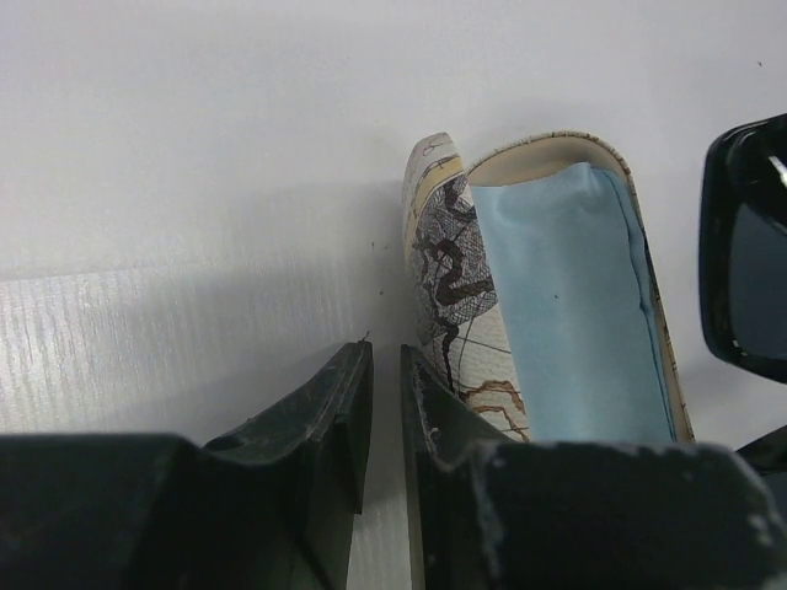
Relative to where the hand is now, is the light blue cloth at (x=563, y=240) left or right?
Right.
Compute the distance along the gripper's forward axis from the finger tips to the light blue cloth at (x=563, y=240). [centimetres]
3.9 centimetres.
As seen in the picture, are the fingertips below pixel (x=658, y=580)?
No.
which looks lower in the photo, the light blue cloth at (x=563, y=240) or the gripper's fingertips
The gripper's fingertips.
